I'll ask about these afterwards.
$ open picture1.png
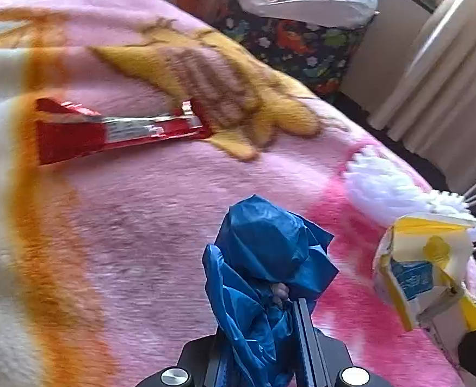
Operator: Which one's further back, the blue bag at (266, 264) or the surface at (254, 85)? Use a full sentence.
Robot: Between the blue bag at (266, 264) and the surface at (254, 85), the more distant from the lens is the surface at (254, 85).
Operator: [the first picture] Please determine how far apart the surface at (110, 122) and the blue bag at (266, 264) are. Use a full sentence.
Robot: distance from the surface at (110, 122) to the blue bag at (266, 264) is roughly 11.0 centimeters
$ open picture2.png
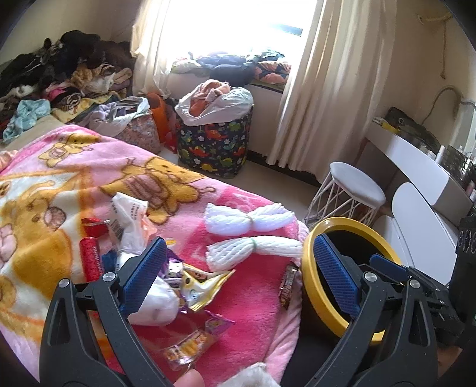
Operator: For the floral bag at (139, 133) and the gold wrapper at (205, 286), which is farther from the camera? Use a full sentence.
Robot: Depth comparison of the floral bag at (139, 133) and the gold wrapper at (205, 286): the farther is the floral bag.
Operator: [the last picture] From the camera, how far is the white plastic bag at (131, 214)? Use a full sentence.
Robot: Measured from the camera, the white plastic bag at (131, 214) is 19.7 centimeters away.
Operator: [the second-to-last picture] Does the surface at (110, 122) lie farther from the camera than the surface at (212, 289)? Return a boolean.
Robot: true
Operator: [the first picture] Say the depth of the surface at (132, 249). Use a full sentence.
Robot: Measured from the camera, the surface at (132, 249) is 14.4 centimeters away.
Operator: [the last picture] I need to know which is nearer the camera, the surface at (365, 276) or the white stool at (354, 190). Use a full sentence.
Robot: Of the surface at (365, 276) and the white stool at (354, 190), the lower depth value goes to the surface at (365, 276).
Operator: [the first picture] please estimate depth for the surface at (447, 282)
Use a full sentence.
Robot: The z-distance from the camera to the surface at (447, 282) is 10.8 centimeters.
